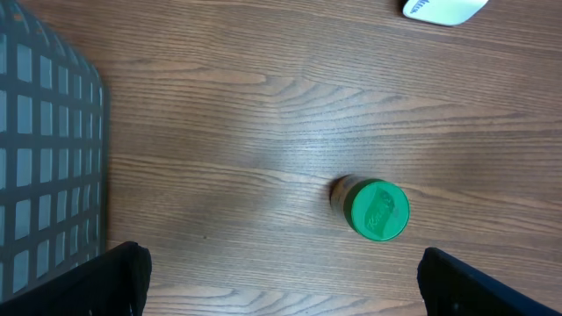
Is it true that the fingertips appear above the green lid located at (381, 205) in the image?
No.
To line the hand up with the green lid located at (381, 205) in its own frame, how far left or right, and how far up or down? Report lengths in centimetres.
To line the gripper up with the green lid located at (381, 205) in its own frame, it should move 10.5 cm right and 10.6 cm down.
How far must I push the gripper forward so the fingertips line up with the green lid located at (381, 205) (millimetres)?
About 179 mm.
